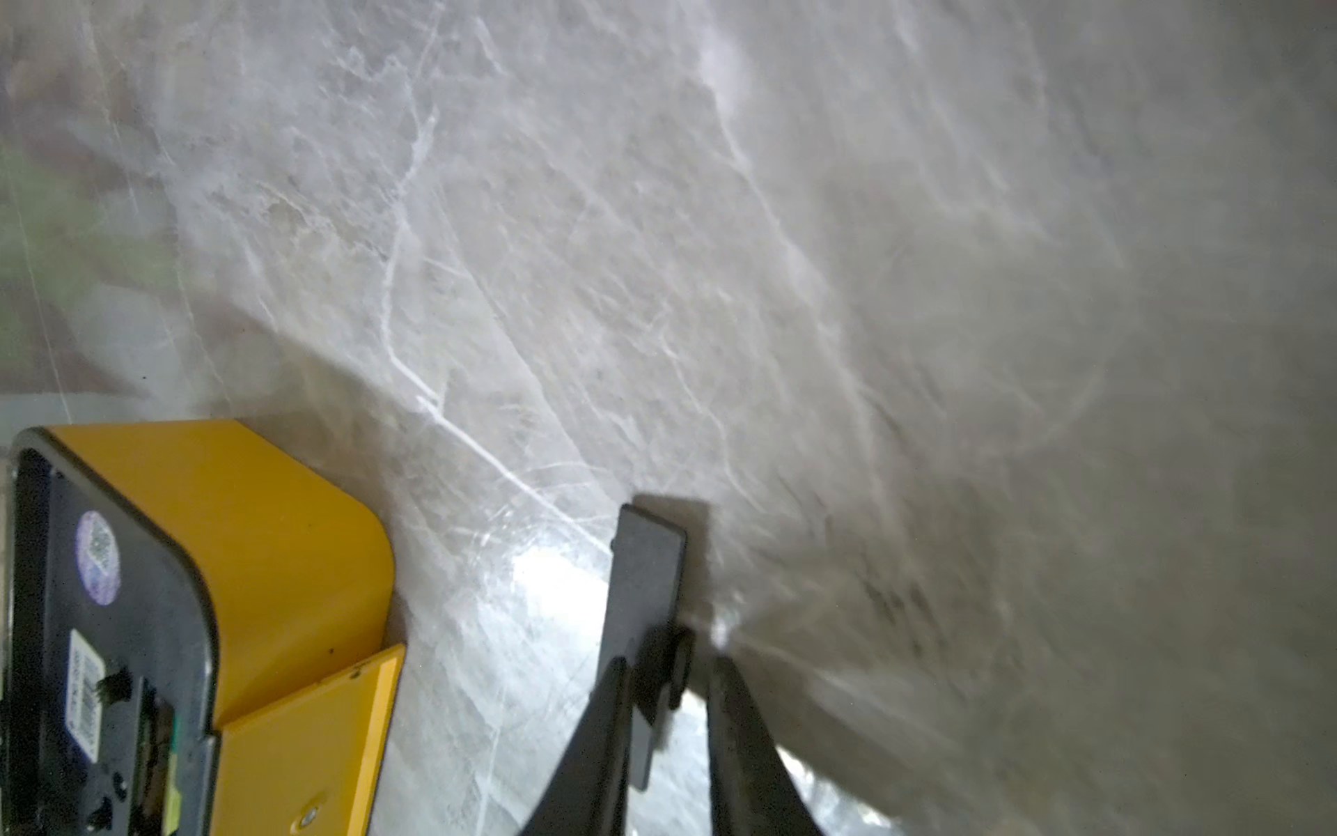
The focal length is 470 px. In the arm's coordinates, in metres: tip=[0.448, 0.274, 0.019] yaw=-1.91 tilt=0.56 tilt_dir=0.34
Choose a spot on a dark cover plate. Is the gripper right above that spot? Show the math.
Dark cover plate: pixel (646, 572)
Where the gripper would land: (669, 681)
Offset right in the image ≈ -0.006 m
Offset up in the image ≈ 0.019 m
Image right, in the arm's axes = (cos(yaw), sin(yaw)) = (cos(-1.91), sin(-1.91)) = (-0.333, -0.943)
Image up, in the arm's axes = (-sin(yaw), cos(yaw)) = (0.943, -0.333)
Move = offset right × image right + offset up × image up = -0.006 × (-0.333, -0.943) + 0.019 × (0.943, -0.333) = (0.020, -0.001) m
Target = tip + move = (0.448, 0.274) + (0.020, -0.001) = (0.468, 0.273) m
Length of the move = √(0.020² + (-0.001)²) = 0.02002 m
Lined up (within 0.02 m)? 0.02002 ≥ 0.02, so no
